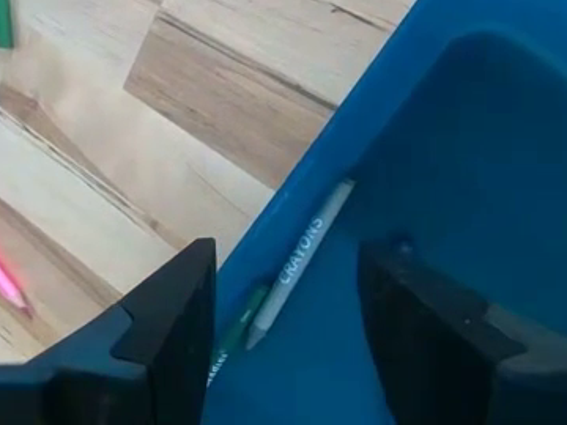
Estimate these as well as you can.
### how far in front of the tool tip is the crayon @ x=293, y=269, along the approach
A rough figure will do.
Roughly 8 cm

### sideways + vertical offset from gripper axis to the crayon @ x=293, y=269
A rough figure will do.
1 cm right; 5 cm down

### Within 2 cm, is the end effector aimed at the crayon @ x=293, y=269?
No

